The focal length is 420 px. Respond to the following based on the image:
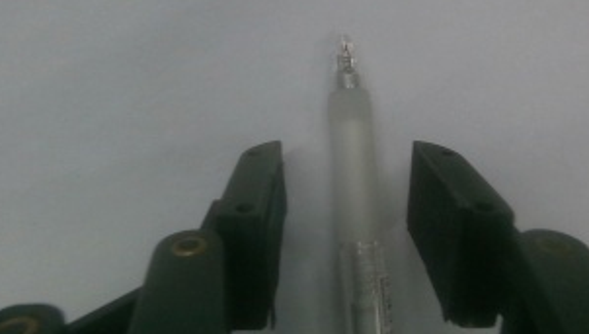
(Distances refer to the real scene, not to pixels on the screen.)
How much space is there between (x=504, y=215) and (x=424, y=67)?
6.4 centimetres

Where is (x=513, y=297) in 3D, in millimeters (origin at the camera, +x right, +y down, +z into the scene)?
(34, 20, 66)

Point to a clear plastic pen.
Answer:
[352, 161]

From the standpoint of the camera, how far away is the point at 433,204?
0.083m

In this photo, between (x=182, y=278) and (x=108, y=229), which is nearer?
(x=182, y=278)

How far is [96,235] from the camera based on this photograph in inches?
4.51

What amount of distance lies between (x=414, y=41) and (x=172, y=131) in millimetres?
74

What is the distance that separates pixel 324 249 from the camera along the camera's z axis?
0.116 meters

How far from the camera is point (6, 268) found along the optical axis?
4.44 inches

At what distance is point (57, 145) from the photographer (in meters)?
0.116

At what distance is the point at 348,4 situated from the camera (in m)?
0.123

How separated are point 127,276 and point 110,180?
0.085 feet

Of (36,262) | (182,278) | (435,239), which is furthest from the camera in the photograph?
(36,262)

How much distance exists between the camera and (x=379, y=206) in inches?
4.57

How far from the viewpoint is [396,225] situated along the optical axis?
0.117 m

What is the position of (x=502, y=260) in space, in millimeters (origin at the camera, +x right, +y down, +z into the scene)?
(35, 16, 70)

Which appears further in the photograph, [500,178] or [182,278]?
[500,178]
